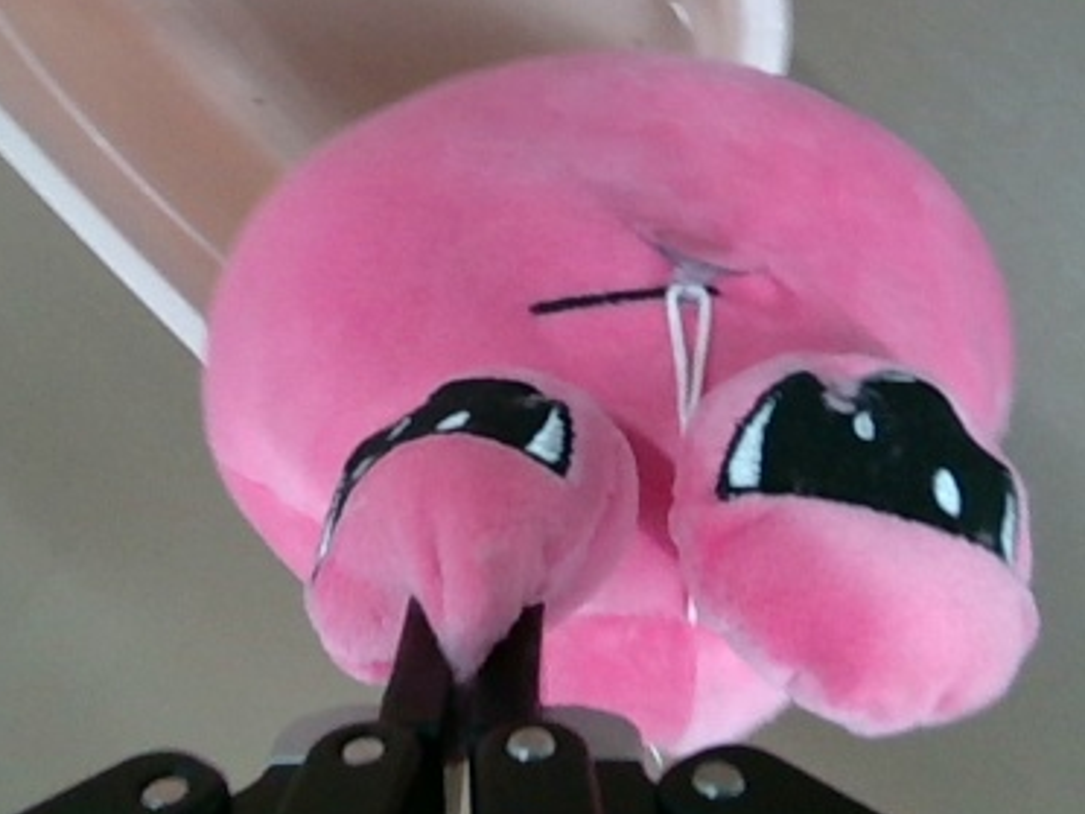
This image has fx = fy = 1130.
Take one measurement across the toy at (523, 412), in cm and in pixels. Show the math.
True span ≈ 16.6 cm
Edge pixels: (211, 441), (1010, 367)
Apparent span = √((1010 − 211)² + (441 − 367)²) = 802 px
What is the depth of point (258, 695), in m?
0.574
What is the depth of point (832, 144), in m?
0.238
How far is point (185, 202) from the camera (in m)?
0.453
